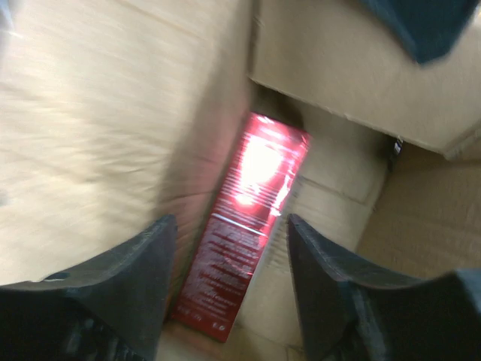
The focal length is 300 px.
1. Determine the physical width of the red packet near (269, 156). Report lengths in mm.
Probably around 53 millimetres.
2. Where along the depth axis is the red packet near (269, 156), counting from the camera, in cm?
Depth: 24.5 centimetres.
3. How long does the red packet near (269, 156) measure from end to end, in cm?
around 18.9 centimetres
